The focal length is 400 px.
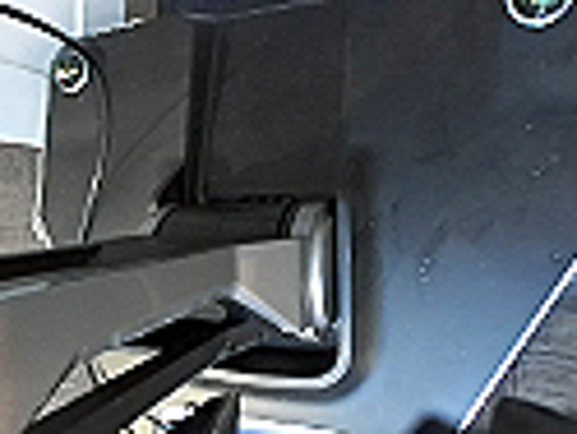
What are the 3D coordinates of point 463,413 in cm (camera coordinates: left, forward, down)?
(-15.8, 35.5, 17.7)

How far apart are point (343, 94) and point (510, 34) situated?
0.17 meters

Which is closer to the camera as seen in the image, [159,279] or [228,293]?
[159,279]

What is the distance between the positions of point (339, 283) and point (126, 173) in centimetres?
30.4

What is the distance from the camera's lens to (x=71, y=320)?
0.478 feet

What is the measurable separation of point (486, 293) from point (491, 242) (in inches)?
1.82

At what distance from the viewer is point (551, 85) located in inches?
13.87

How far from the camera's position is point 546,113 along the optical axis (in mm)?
352

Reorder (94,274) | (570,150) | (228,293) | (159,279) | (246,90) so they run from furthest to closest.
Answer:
1. (246,90)
2. (570,150)
3. (228,293)
4. (159,279)
5. (94,274)

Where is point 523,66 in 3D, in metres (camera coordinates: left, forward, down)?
(-0.216, 0.362, -0.138)

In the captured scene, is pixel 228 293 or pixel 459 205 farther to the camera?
pixel 459 205

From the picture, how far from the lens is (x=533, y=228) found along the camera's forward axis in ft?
1.15

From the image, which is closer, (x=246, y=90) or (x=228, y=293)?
(x=228, y=293)

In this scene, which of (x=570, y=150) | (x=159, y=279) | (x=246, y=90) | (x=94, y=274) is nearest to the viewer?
(x=94, y=274)

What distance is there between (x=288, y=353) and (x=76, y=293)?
326 mm

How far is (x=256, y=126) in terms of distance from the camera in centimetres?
48.4

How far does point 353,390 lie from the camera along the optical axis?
389mm

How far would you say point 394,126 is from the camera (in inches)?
15.66

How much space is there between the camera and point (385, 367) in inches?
14.98

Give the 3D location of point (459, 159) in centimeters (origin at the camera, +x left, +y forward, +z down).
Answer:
(-16.1, 37.5, -5.4)

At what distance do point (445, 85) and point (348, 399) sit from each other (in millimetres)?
319

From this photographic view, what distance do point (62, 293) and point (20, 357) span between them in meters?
0.02

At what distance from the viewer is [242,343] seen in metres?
0.28
